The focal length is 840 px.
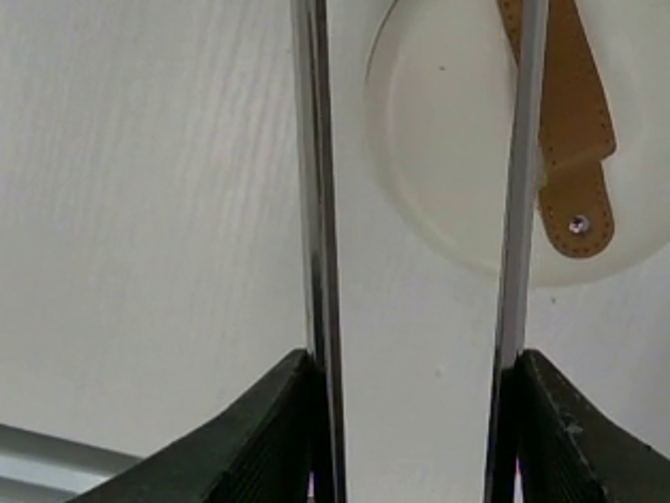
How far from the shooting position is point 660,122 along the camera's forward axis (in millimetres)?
222

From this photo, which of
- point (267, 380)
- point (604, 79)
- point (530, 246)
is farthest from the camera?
point (530, 246)

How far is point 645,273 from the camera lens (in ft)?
0.856

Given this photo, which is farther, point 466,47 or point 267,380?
point 466,47

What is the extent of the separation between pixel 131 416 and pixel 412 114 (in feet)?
0.469

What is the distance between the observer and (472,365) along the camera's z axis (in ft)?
0.905

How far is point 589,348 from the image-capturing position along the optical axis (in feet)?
0.888

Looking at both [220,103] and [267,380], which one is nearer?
[267,380]

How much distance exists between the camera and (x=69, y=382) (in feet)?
0.944

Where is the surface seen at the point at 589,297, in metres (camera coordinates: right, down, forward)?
(0.083, 0.015, 0.265)

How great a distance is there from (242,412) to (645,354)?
0.635 feet

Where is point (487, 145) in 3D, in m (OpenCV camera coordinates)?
(0.042, -0.029, 0.229)

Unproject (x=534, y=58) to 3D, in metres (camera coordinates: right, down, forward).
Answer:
(0.051, -0.050, 0.211)

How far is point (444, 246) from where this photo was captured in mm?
245

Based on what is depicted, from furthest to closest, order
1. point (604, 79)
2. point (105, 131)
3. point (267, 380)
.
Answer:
point (105, 131)
point (604, 79)
point (267, 380)

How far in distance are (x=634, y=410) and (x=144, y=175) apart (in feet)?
0.585

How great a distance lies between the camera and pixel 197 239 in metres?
0.268

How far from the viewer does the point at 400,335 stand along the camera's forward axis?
10.79 inches

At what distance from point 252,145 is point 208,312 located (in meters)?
0.057

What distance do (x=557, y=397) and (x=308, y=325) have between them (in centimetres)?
16.0

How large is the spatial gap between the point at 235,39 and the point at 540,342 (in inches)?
5.32

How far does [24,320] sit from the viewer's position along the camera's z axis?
28.1 cm

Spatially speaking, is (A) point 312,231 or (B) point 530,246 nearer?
(B) point 530,246
